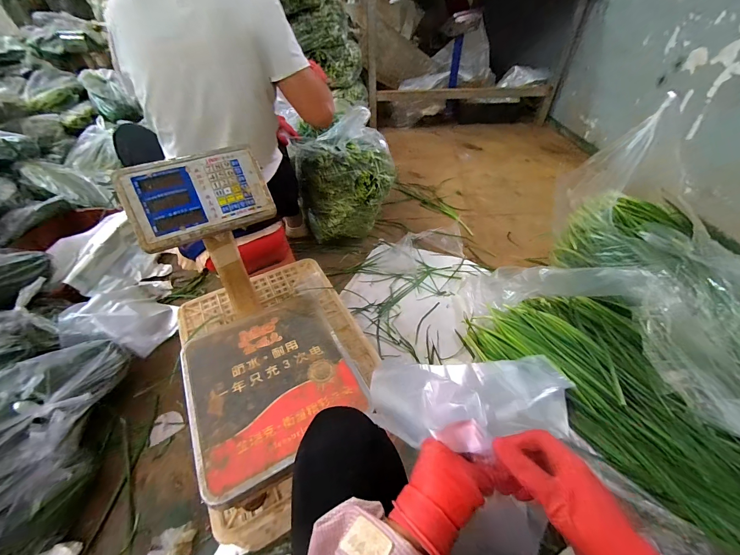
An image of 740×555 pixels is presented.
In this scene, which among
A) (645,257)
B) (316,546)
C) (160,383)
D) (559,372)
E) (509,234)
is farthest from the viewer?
(509,234)

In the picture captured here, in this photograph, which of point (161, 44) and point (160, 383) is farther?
point (160, 383)

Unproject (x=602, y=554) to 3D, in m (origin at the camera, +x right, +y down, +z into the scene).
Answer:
(0.184, 0.218, 0.246)

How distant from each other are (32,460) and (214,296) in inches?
17.86

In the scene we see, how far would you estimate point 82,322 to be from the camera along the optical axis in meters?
0.832

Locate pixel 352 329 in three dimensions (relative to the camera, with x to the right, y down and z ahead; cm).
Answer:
(-4.4, 12.9, 76.8)

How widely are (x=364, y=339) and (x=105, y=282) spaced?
2.948 ft

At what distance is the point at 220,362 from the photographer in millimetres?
606

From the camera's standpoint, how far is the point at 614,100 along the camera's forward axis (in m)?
1.506

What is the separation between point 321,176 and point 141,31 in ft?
1.804

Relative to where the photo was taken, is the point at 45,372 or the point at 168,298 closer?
the point at 45,372

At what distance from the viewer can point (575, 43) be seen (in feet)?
5.504

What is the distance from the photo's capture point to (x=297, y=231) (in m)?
1.283

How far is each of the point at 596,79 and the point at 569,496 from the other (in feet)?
6.669

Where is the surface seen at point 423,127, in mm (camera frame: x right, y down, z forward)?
(346, -980, 2035)

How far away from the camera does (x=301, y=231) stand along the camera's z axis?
4.230ft

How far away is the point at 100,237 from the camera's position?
1.068m

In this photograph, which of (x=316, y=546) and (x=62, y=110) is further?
(x=62, y=110)

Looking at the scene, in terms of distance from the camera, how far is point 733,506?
0.365 metres

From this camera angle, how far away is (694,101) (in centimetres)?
118.9

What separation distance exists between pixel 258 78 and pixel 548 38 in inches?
76.49

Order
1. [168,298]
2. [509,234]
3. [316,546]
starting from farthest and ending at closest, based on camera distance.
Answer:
1. [509,234]
2. [168,298]
3. [316,546]

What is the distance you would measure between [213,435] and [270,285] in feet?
1.406
